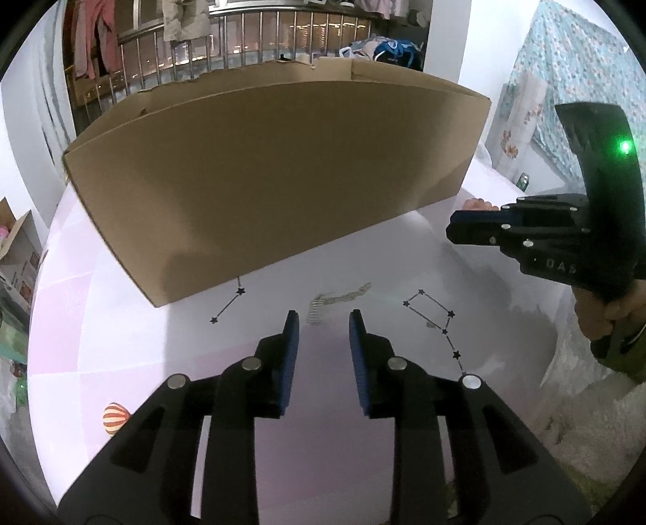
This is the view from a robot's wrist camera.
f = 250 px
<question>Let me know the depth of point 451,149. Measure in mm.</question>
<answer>171 millimetres</answer>
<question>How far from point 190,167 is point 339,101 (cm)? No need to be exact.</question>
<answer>7 centimetres</answer>
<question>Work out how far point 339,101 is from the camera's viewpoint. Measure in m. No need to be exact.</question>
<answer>0.10 metres</answer>
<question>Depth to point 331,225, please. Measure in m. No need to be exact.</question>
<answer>0.17 metres</answer>
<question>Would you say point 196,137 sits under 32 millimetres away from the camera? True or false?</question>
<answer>false</answer>
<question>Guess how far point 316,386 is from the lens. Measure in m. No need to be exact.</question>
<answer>0.11 metres</answer>
